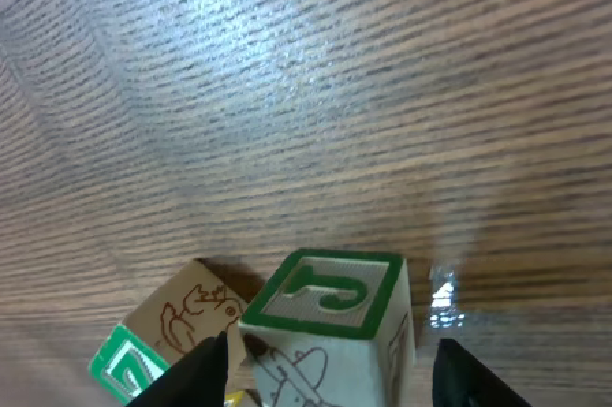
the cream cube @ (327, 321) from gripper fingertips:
14 millimetres
